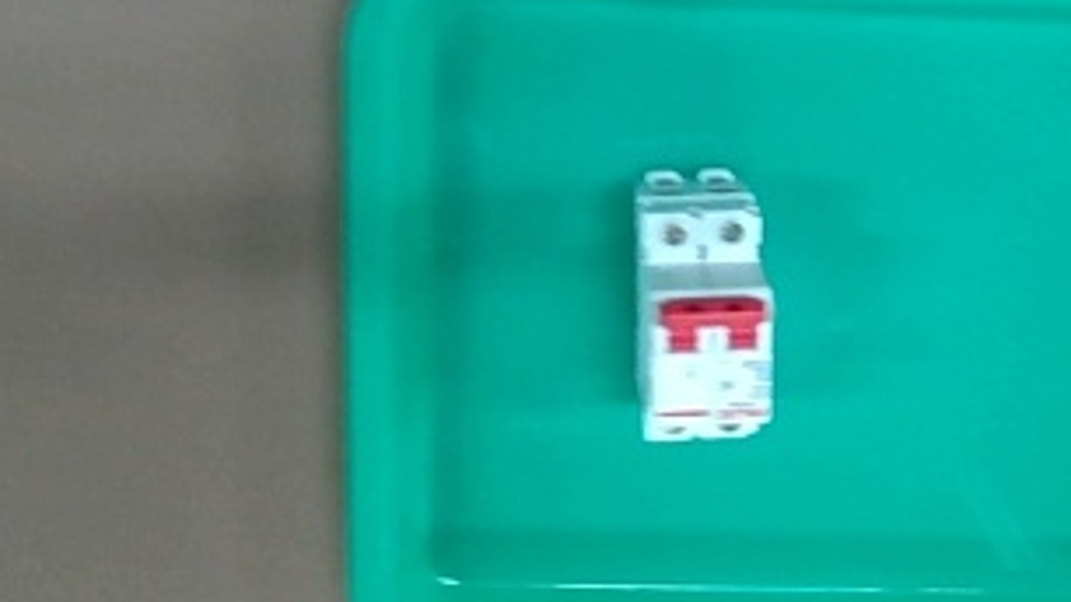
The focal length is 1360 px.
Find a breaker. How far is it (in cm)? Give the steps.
Pixel: (701, 285)
Opposite edges: (640, 305), (773, 302)
Apparent size = sqrt((773 - 640)^2 + (305 - 302)^2) = 133 px
Actual size ≈ 3.8 cm
Distance from the camera = focal length * actual size / apparent size = 1360 * 3.8 / 133 = 38.9 cm
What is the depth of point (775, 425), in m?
0.480
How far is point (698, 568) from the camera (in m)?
0.497
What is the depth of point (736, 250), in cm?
41.1
